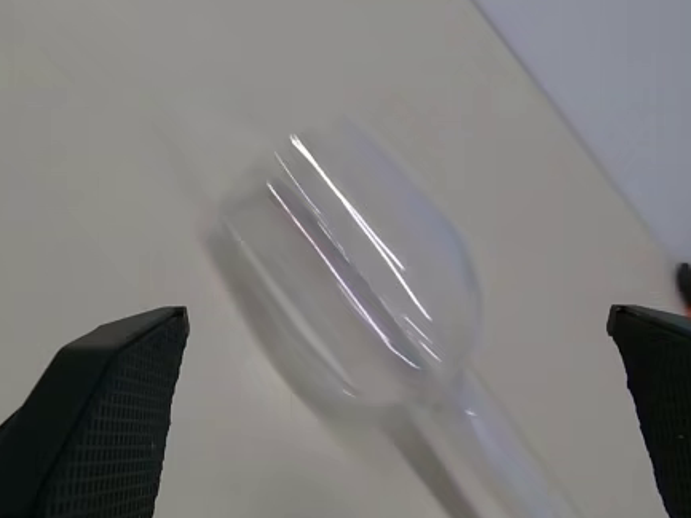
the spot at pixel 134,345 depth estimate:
7.9 cm
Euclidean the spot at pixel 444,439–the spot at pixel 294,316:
8.3 cm
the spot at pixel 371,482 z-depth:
22.8 cm
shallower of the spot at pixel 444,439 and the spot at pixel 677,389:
The spot at pixel 677,389
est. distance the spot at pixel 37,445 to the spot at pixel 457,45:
54.0 cm
